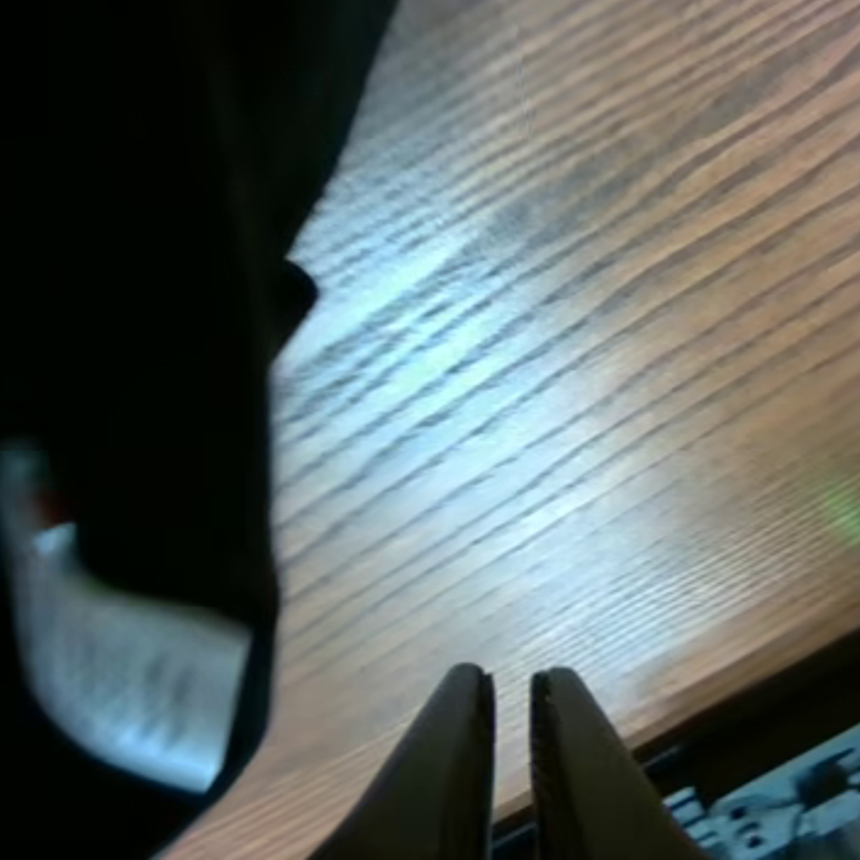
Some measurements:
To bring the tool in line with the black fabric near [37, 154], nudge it left.
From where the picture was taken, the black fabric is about ten centimetres away.
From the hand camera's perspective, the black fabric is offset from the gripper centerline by six centimetres up.
